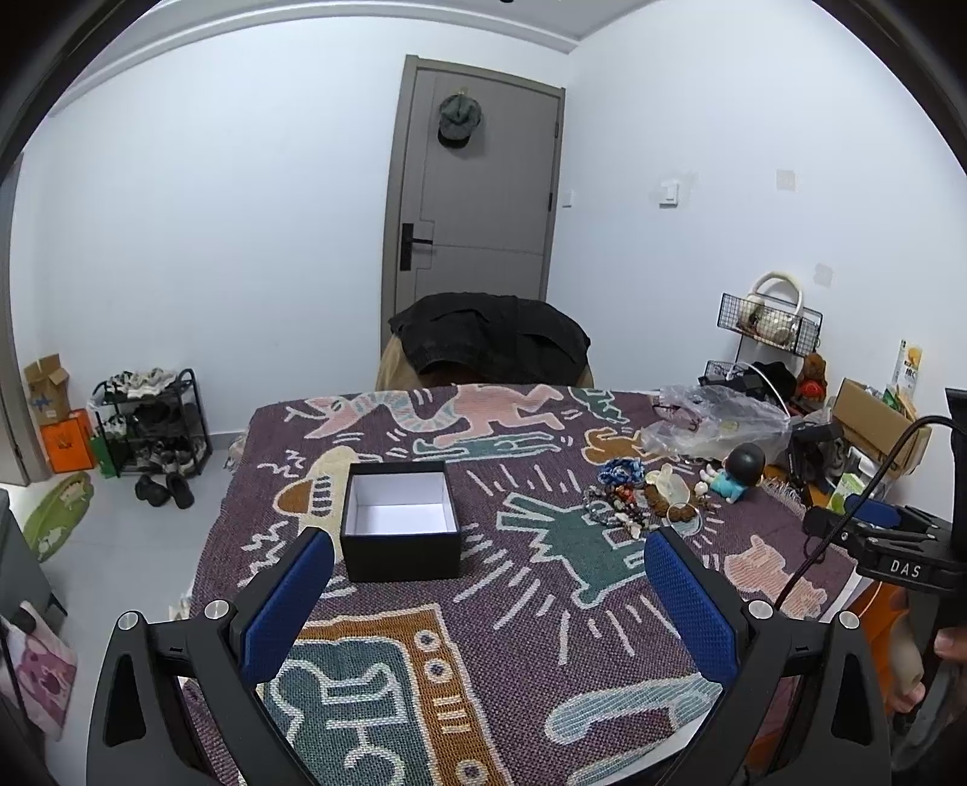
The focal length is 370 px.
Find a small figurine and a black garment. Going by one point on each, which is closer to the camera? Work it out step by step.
Small figurine: at (740, 473), depth ~ 42.4 cm
Black garment: at (512, 339), depth ~ 86.0 cm
Comparison: 42.4 < 86.0
Closer to the camera: small figurine
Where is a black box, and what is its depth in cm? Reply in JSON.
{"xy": [414, 539], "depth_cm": 28.8}
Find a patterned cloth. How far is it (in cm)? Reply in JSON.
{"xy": [542, 667], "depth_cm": 24.0}
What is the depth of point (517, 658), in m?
0.246
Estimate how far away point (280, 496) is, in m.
0.387
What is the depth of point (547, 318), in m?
0.892
